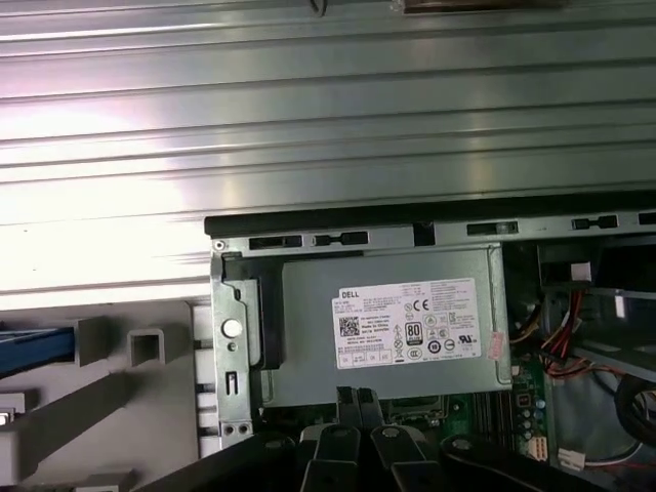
(1) Work out how far the grey plastic rack at pixel (155, 343) is from the camera's viewpoint. Give it in centimetres. Round it.
Solution: 35
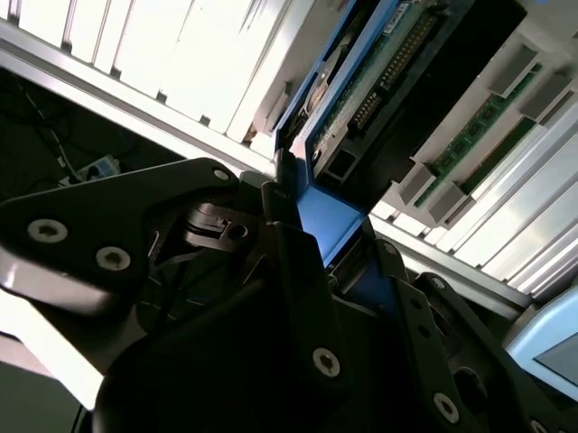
(2) Work out how far the bare circuit board at pixel (375, 86) is from the camera's viewpoint. Give it in centimetres. Round it.
Solution: 12
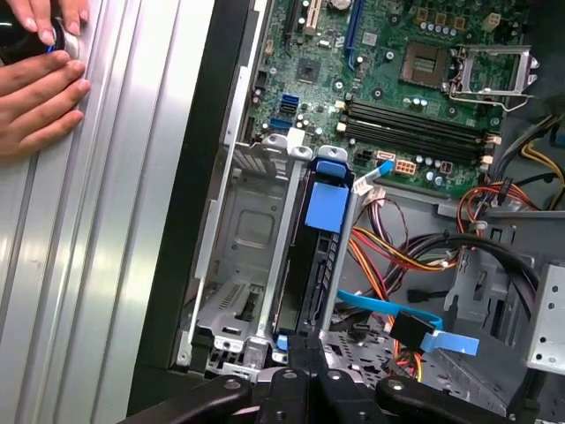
(3) Work out how far the disk at pixel (305, 274) is from the camera's viewpoint. Give it in centimetres. Round it.
Solution: 21
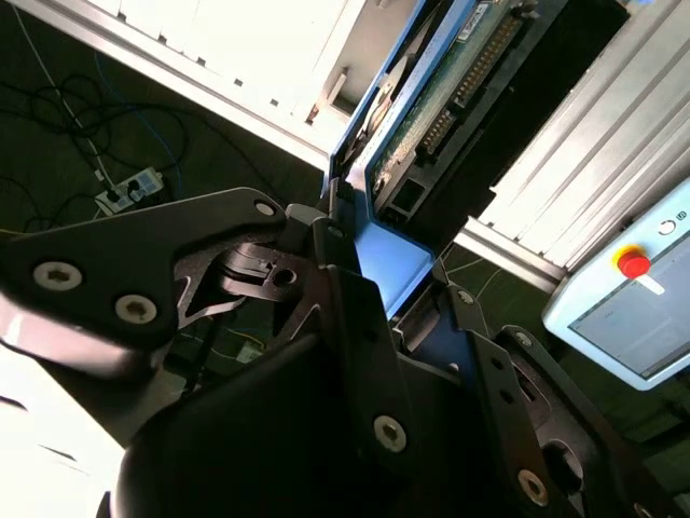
(4) Work out how far the surface at (553, 269) is from the camera's viewpoint. Give it in centimetres. Round it.
Solution: 53
